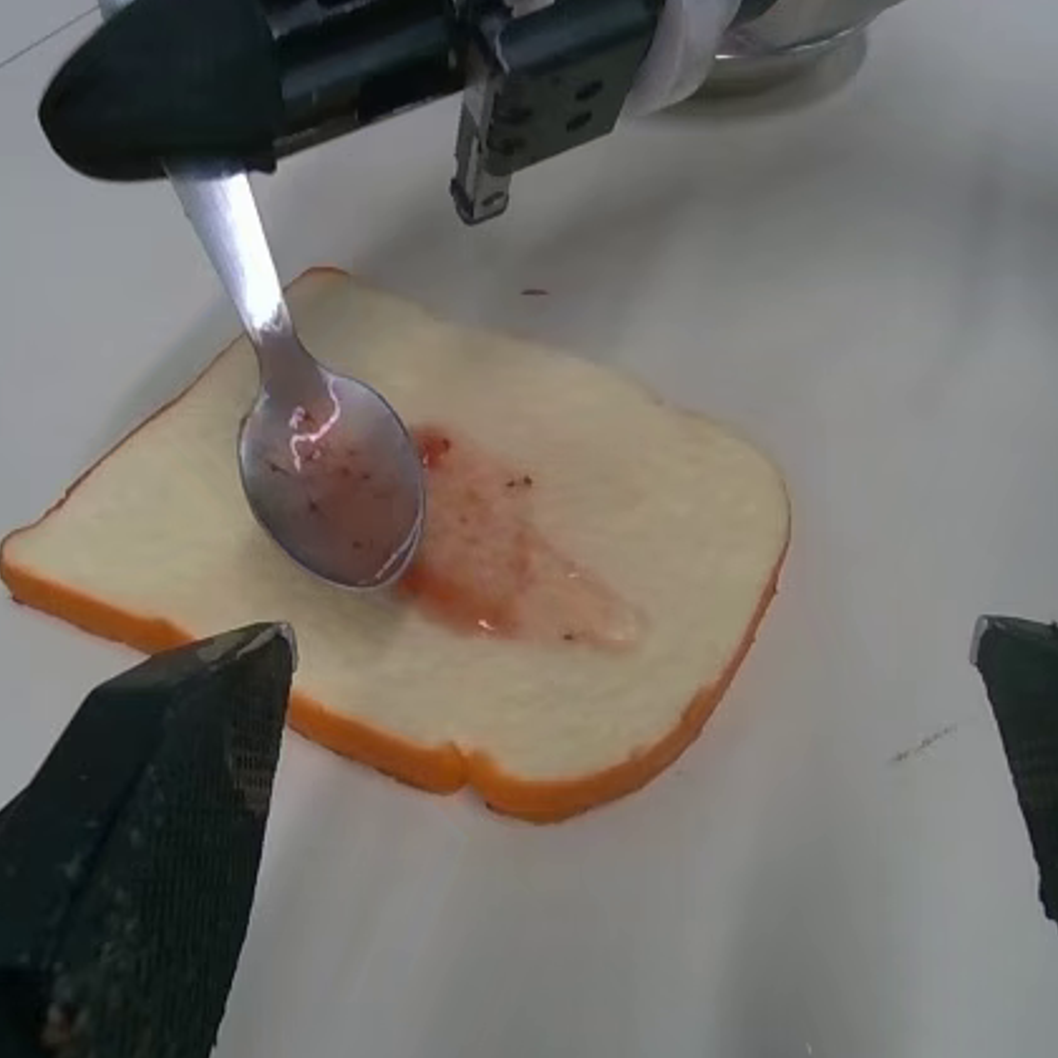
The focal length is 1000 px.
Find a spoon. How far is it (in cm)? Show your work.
Position in the image: (306, 434)
Edge pixels: (177, 166), (385, 583)
Apparent size = √((385 − 177)² + (583 − 166)²) = 466 px
Actual size ≈ 8.3 cm
Distance = focal length × actual size / apparent size = 1000 × 8.3 / 466 = 17.8 cm
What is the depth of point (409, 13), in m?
0.168
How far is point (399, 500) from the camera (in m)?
0.193
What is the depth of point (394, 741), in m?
0.183
